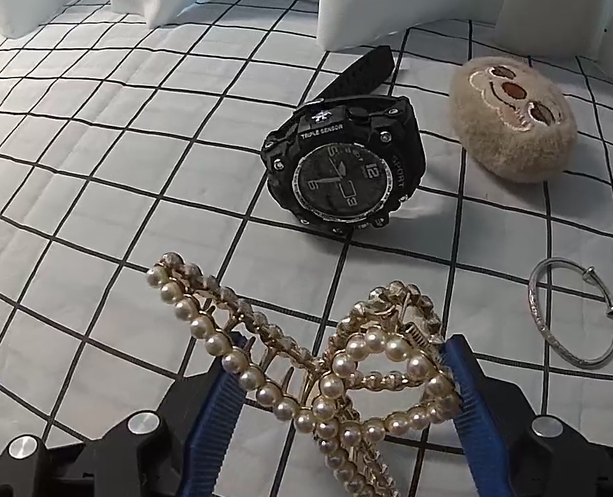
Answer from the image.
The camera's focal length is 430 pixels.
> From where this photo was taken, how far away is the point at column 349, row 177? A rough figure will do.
About 17 cm from the camera.
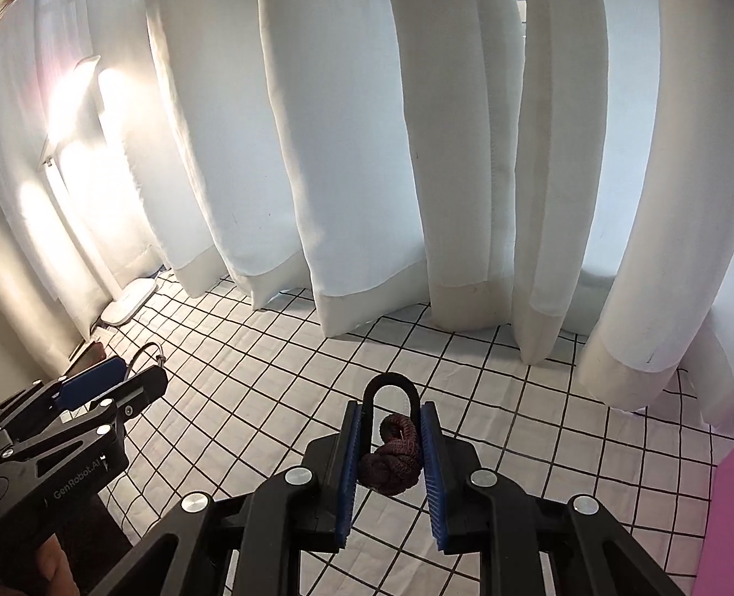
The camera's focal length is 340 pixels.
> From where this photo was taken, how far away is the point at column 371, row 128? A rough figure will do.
About 27 cm from the camera.
